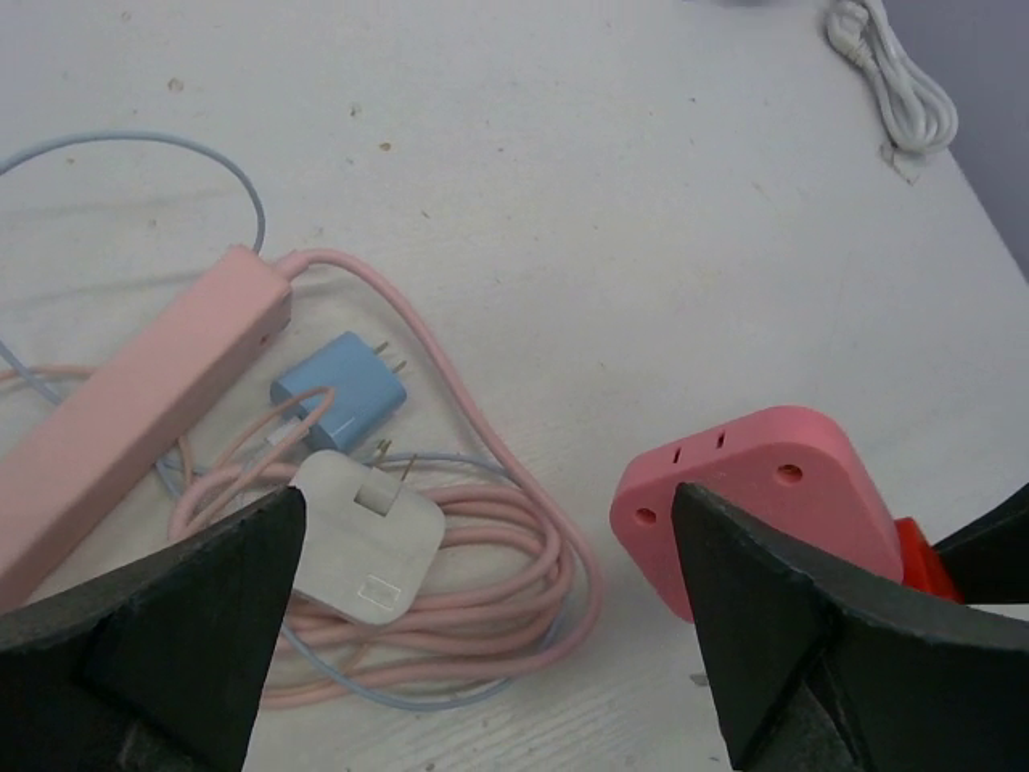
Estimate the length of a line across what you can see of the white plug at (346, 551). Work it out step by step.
Actual size ≈ 5.5 cm
Opposite edges: (320, 602), (386, 475)
Size in pixels = √((386 - 320)² + (602 - 475)²) = 143 px
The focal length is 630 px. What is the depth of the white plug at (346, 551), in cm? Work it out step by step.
Depth = focal length × actual size / size in pixels = 630 × 5.5 / 143 = 24.2 cm
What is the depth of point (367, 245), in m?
0.328
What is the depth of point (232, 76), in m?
0.332
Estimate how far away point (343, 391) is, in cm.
26.8
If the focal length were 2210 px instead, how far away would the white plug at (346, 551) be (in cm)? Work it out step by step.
Depth = focal length × actual size / size in pixels = 2210 × 5.5 / 143 = 85.0 cm
